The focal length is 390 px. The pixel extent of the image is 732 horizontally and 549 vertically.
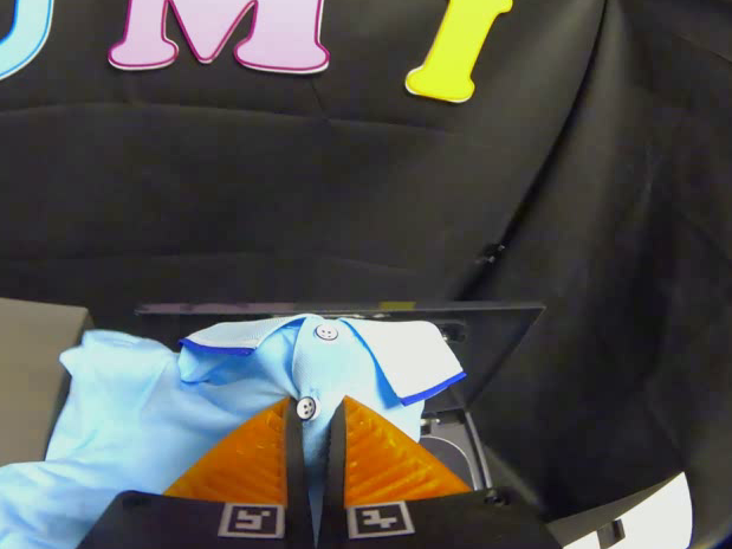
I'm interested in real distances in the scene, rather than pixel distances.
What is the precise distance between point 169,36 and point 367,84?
0.33 meters

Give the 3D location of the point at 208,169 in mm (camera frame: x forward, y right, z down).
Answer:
(600, -266, -204)

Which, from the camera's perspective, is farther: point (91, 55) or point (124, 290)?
point (124, 290)

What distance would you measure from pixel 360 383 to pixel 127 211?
25.53 inches

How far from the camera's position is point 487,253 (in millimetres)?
963

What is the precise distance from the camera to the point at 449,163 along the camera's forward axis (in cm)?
73.0

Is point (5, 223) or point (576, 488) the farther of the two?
point (576, 488)

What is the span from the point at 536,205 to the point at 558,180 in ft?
0.31

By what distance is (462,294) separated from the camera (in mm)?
1059

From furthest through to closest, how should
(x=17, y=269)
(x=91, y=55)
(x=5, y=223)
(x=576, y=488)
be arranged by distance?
(x=576, y=488) → (x=17, y=269) → (x=5, y=223) → (x=91, y=55)

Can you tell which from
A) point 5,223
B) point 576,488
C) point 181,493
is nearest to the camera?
point 181,493

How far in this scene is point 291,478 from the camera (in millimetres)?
90

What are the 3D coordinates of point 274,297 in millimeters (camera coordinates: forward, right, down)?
(871, -207, 62)

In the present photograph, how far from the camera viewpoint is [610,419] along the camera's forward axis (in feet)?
2.36

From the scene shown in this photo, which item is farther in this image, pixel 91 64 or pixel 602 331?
pixel 602 331

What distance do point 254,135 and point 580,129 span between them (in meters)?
0.68

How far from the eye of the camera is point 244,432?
11.2cm

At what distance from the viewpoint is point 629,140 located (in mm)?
611

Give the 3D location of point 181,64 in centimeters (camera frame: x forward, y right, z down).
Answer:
(45.4, -27.1, -36.2)

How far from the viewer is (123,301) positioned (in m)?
0.75

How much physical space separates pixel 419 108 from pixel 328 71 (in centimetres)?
18.2

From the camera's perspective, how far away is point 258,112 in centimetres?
55.4

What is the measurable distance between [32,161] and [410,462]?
0.74 metres
